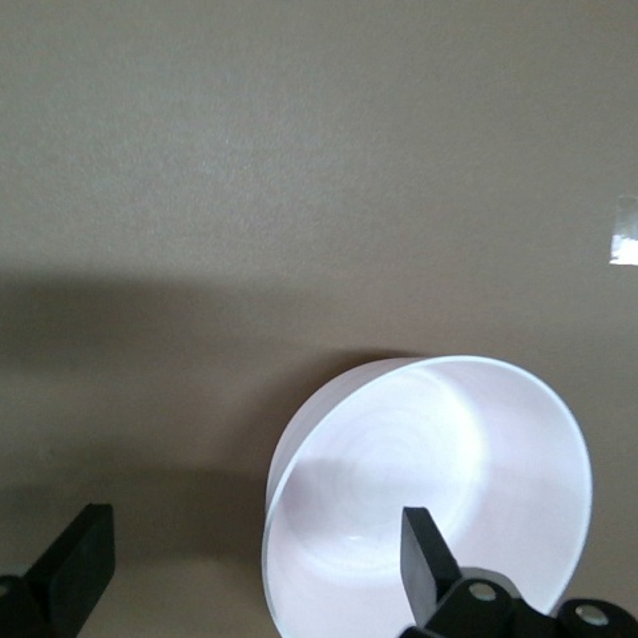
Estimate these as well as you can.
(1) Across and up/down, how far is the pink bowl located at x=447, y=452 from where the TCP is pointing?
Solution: 7.4 centimetres right, 0.6 centimetres up
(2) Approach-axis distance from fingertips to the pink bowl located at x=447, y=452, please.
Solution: 4.6 centimetres
